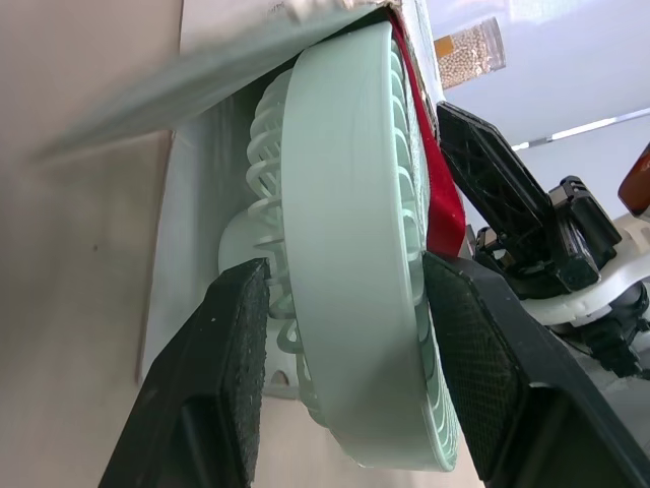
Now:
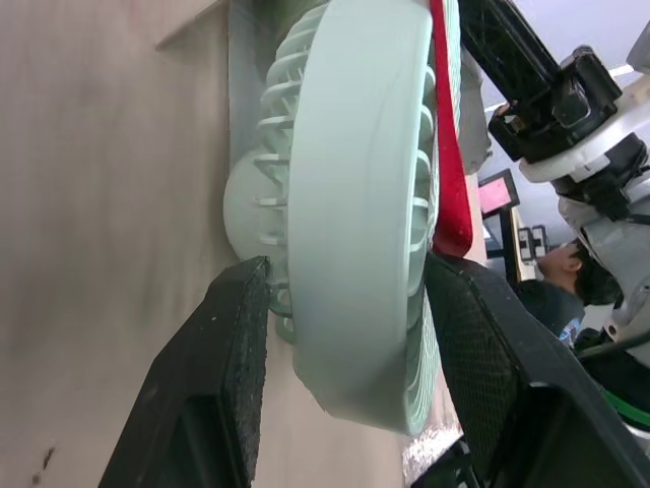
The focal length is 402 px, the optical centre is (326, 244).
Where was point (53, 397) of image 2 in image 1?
out of view
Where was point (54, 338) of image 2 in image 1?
out of view
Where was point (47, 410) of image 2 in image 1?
out of view
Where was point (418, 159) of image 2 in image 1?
moved
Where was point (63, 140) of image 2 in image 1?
out of view
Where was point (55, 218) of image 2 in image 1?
out of view
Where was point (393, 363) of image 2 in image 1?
moved
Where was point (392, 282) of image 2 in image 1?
moved
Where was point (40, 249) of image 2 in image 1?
out of view
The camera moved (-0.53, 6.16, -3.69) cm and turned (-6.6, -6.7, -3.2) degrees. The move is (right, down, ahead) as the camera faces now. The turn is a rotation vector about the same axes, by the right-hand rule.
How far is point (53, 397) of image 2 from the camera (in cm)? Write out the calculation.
Match in image 1: out of view, so can't triangulate
Estimated depth ≈ 9.4 cm
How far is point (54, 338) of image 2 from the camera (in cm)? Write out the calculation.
Match in image 1: out of view, so can't triangulate
Estimated depth ≈ 9.5 cm
